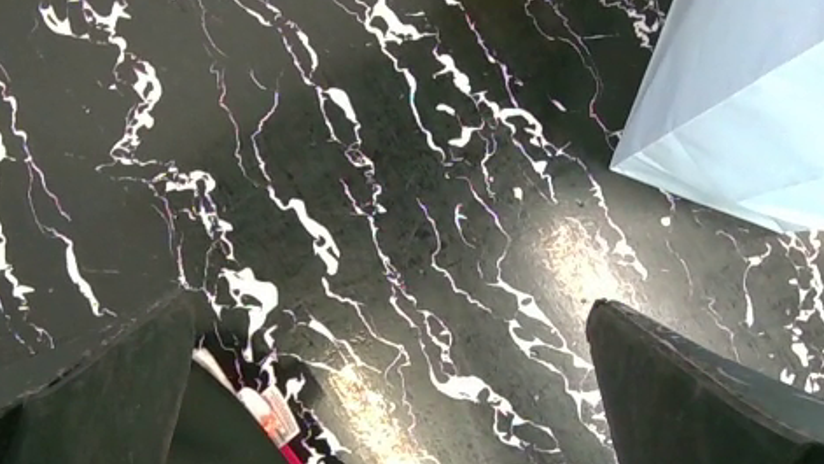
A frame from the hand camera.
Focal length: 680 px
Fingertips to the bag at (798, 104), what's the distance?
16.3 centimetres.
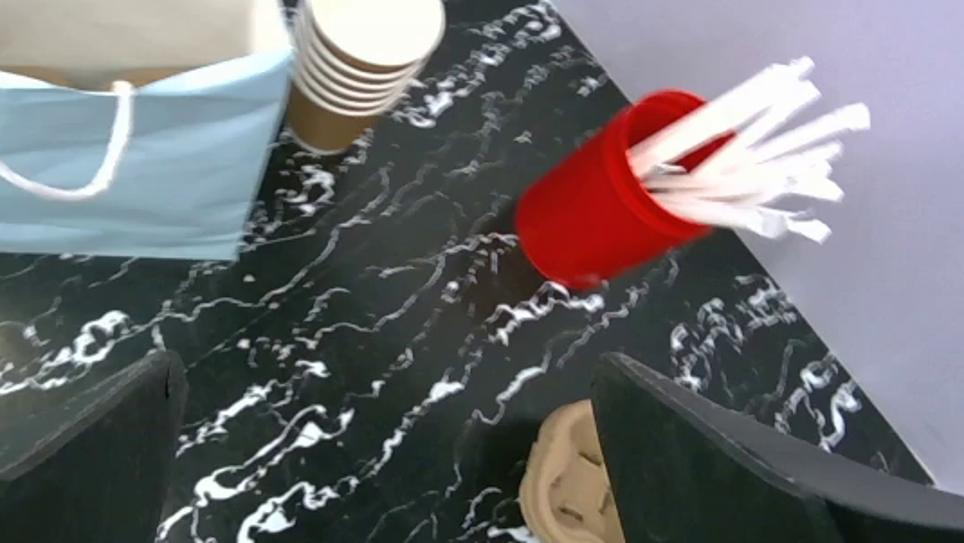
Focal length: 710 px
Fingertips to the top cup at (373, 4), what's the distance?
34.8 centimetres.
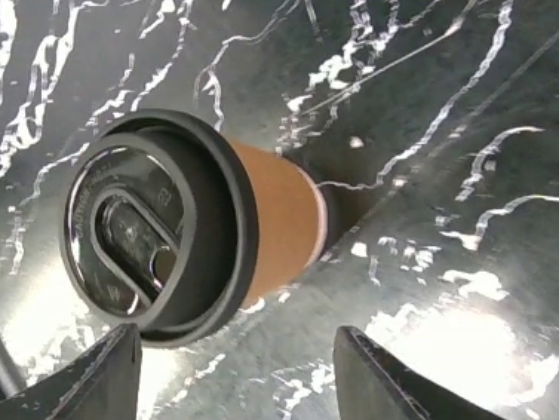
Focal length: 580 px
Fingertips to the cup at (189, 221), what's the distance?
5.4 centimetres.
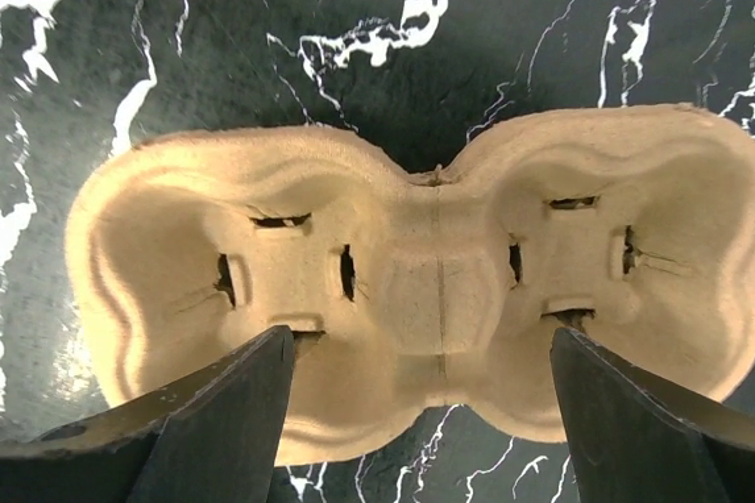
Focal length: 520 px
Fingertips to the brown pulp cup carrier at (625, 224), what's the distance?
9.9 centimetres.
